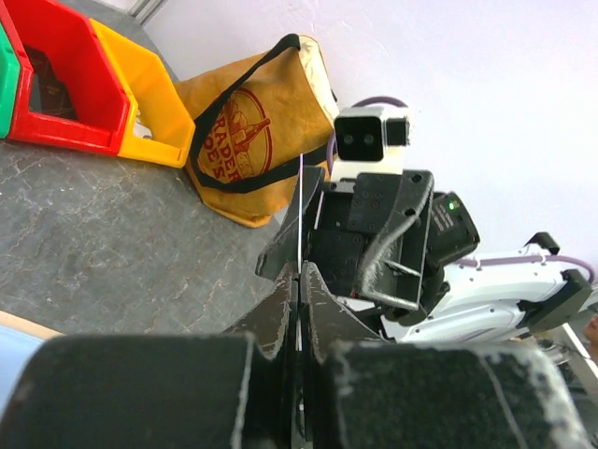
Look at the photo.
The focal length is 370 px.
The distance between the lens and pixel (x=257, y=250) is 67 cm.
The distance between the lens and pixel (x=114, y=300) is 37 cm.
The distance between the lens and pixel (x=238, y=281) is 57 cm.
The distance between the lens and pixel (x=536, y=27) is 65 cm.
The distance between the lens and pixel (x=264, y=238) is 71 cm.
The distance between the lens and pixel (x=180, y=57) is 82 cm.
